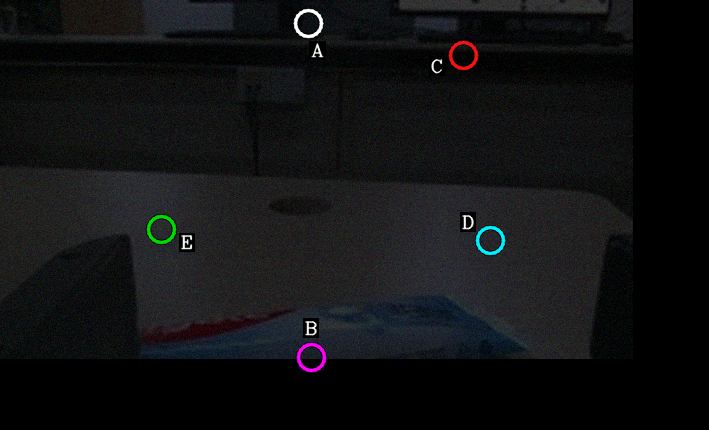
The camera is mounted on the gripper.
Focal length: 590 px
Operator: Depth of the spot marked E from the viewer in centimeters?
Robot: 40.2
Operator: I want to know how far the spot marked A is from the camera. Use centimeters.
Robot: 189.4
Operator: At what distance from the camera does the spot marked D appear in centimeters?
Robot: 39.1
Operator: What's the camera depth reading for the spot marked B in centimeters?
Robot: 20.9
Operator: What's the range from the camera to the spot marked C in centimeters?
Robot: 107.9
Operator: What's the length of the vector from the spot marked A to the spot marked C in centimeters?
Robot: 90.5
